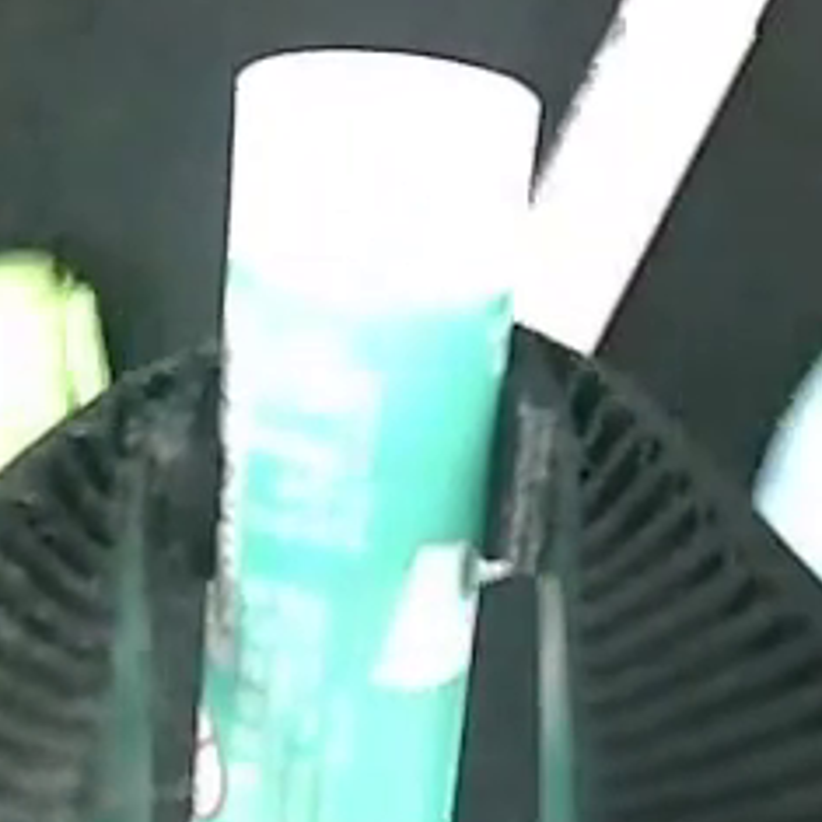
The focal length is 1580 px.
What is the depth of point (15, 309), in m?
0.172
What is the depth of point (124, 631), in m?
0.098
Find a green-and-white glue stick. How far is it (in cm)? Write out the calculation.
Pixel: (383, 166)
Edges: (220, 543), (475, 559)
Apparent size = √((475 - 220)² + (559 - 543)²) = 256 px
Physical size ≈ 2.0 cm
Depth = focal length × physical size / apparent size = 1580 × 2.0 / 256 = 12.3 cm
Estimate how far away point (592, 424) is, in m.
0.121
